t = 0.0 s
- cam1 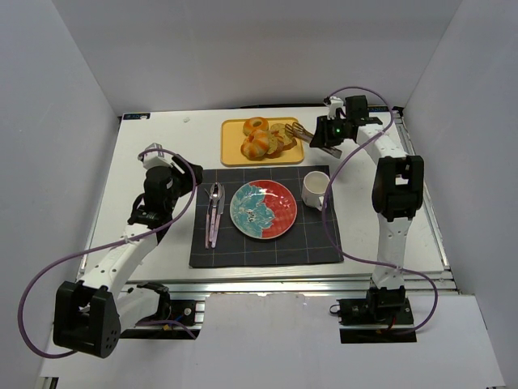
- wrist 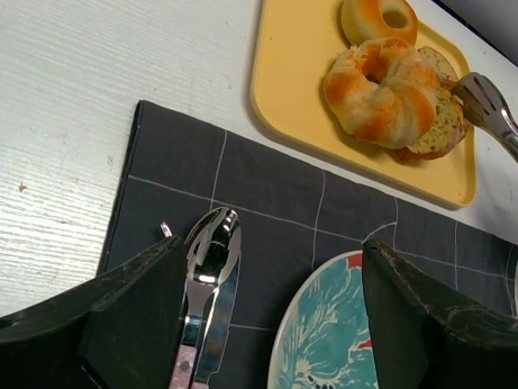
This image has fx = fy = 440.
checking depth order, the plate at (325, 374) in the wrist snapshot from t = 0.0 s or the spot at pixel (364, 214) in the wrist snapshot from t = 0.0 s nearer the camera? the plate at (325, 374) in the wrist snapshot from t = 0.0 s
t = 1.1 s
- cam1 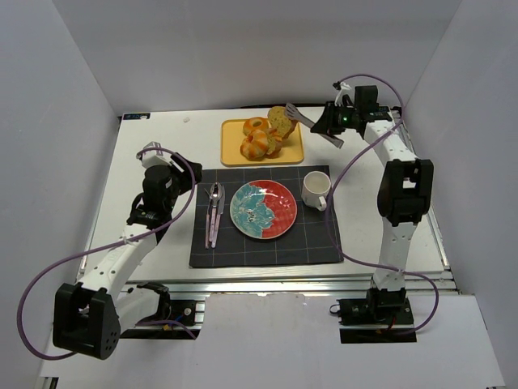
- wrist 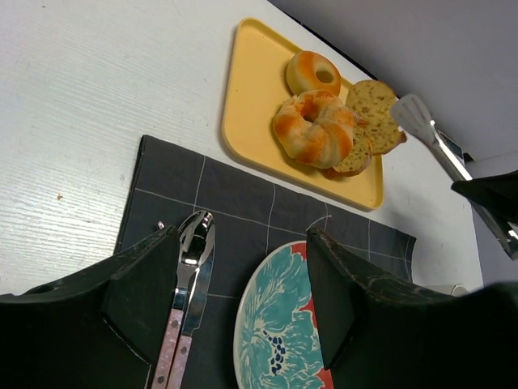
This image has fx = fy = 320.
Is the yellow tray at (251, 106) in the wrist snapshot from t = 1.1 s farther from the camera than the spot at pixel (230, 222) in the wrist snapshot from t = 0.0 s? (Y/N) Y
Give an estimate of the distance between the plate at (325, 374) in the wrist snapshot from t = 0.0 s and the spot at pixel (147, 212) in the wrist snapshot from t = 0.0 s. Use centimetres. 18.4 cm
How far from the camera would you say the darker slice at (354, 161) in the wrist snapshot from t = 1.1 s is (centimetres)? 45.0 cm
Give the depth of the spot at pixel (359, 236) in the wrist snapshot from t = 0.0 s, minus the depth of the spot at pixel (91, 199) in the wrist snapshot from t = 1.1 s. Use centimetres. 12.1 cm
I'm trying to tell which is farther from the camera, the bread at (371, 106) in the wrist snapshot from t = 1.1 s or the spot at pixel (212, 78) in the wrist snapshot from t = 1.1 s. the bread at (371, 106) in the wrist snapshot from t = 1.1 s
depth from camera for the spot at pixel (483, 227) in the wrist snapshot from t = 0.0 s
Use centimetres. 51.6 cm
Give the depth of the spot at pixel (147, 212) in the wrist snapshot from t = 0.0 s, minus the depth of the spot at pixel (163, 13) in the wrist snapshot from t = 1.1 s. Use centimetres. -7.0 cm
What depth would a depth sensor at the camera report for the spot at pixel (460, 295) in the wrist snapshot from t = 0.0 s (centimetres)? 9.0 cm
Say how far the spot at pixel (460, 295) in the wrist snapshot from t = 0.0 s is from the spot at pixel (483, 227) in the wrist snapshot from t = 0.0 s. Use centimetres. 48.5 cm
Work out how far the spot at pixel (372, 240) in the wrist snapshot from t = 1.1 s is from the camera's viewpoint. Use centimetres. 49.8 cm
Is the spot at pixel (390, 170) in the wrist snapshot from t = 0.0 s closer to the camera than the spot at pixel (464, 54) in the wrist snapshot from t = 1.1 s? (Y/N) Y
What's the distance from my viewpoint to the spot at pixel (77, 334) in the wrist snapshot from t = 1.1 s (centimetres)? 6.4 cm
